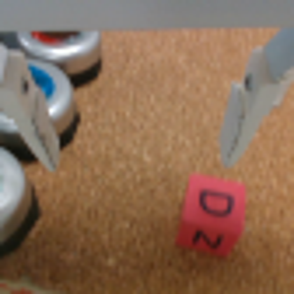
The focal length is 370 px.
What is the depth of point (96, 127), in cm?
29.0
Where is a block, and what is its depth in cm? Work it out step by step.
Pixel: (211, 222)
Edges: (207, 248), (220, 179)
Size in pixels = √((220 - 207)² + (248 - 179)²) = 70 px
Real size ≈ 4.2 cm
Distance = focal length · real size / size in pixels = 370 · 4.2 / 70 = 22.2 cm
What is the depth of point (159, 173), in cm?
26.9
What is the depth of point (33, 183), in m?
0.254
